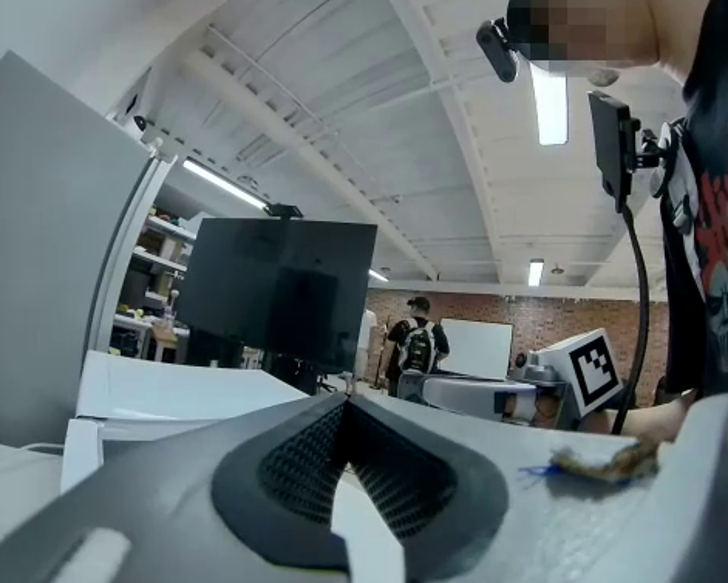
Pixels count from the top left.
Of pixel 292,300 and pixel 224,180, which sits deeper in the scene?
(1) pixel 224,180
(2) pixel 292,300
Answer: 1
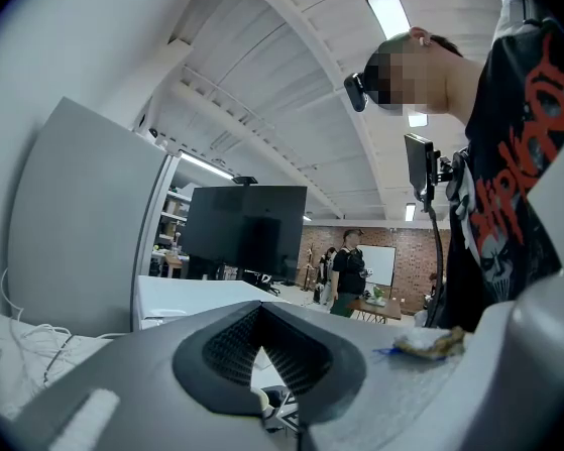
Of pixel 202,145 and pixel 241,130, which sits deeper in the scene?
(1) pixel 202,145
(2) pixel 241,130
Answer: 1
